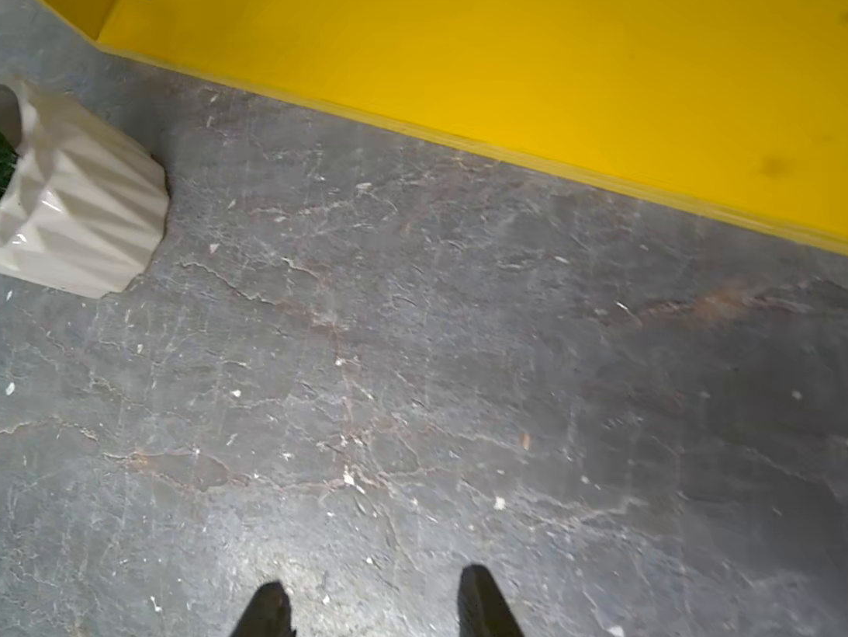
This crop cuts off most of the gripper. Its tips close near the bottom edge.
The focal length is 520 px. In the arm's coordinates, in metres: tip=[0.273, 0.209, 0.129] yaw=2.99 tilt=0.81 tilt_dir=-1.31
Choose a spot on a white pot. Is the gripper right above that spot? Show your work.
White pot: at (72, 231)
Spot straight below the gripper: (485, 545)
Error right in the picture ≈ -0.182 m
Error up in the picture ≈ 0.129 m
Picture right, in the arm's axes = (cos(yaw), sin(yaw)) = (cos(2.99), sin(2.99)) = (-0.989, 0.151)
Picture up, in the arm's axes = (-sin(yaw), cos(yaw)) = (-0.151, -0.989)
Move = error right · picture right + error up · picture up = -0.182 · (-0.989, 0.151) + 0.129 · (-0.151, -0.989) = (0.161, -0.155) m
Goal = tip + move = (0.273, 0.209) + (0.161, -0.155) = (0.434, 0.054) m
Distance to move = √(0.161² + (-0.155)²) = 0.223 m
Lined up (within 0.02 m)? 0.223 ≥ 0.02, so no
